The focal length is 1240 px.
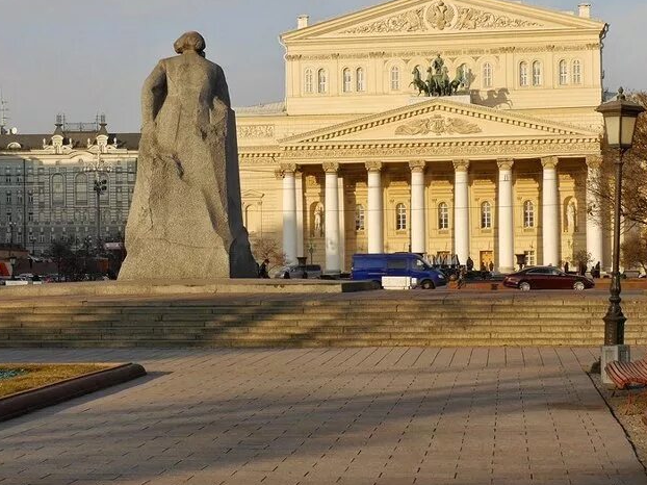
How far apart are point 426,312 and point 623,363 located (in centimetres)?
1061

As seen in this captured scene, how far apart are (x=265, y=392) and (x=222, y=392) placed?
21.5 inches

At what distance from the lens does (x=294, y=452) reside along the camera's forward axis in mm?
10295

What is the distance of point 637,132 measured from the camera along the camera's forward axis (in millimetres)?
32141

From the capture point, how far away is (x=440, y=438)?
36.3ft

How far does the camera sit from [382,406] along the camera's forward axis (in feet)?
44.4

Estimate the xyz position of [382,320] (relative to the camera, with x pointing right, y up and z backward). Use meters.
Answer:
(1.19, -1.58, -25.24)

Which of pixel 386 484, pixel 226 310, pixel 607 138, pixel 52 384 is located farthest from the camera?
pixel 226 310

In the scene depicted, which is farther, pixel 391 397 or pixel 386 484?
pixel 391 397

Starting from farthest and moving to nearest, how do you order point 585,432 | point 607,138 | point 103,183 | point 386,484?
point 103,183
point 607,138
point 585,432
point 386,484

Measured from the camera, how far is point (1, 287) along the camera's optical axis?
1296 inches

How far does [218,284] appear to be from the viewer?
28.4 meters

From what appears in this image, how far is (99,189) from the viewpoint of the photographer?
71.9 meters

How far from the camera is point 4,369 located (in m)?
17.2

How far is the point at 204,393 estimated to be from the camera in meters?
15.0

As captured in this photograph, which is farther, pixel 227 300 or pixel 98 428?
pixel 227 300

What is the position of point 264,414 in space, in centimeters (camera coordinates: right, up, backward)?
(-61, -180, -1289)

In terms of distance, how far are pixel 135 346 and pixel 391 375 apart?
26.9 ft

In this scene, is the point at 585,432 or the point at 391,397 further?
the point at 391,397

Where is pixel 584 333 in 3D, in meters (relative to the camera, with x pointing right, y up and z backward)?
(5.13, -1.80, -24.65)

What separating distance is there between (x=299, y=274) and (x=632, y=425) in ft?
186

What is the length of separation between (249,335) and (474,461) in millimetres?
14694

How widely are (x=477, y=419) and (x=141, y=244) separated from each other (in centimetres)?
1763
